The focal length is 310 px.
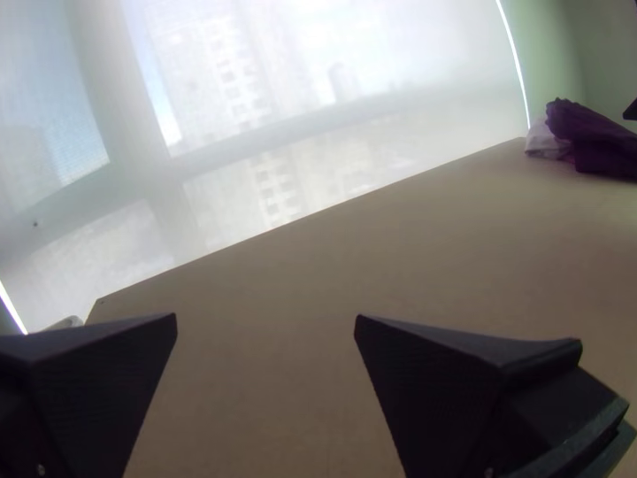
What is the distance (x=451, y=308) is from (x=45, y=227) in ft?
2.626

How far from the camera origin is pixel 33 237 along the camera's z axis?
1.623ft

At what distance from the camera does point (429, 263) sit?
0.316 meters

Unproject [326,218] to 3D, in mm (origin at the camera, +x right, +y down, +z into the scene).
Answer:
(12, -33, 491)

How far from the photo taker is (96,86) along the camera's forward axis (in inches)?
18.45

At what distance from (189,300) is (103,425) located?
1.058 feet

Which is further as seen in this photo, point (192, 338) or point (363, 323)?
point (192, 338)

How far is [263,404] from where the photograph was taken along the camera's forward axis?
19.7 cm

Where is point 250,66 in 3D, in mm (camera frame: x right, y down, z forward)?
(-135, -383, 588)

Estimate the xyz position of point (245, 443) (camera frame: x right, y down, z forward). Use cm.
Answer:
(-4.3, 13.8, 16.7)

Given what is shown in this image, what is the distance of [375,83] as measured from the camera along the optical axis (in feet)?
2.333

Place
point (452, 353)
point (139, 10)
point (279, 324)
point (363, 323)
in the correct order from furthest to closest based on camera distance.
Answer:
point (139, 10)
point (279, 324)
point (363, 323)
point (452, 353)

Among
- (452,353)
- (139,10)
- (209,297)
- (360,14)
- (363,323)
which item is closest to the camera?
(452,353)

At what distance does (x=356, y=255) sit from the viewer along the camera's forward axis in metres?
0.366

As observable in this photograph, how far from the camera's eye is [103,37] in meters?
0.435

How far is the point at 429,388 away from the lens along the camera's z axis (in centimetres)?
6.7

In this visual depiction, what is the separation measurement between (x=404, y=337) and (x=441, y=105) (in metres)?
0.918

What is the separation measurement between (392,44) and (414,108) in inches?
7.43

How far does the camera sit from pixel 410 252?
13.51 inches

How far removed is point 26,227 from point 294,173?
68.7 centimetres

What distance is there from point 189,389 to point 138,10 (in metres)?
0.733

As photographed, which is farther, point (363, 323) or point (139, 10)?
point (139, 10)
